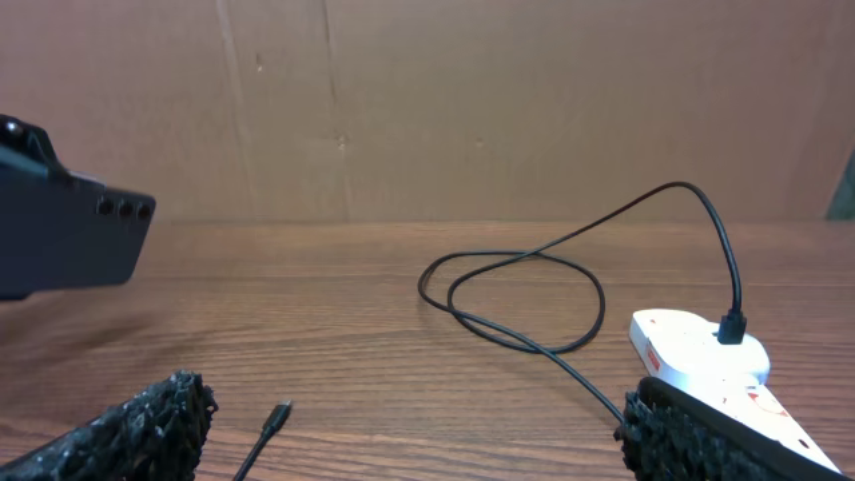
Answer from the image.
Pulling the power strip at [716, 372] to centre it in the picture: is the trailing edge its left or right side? Right.
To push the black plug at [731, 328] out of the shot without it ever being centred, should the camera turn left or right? Left.
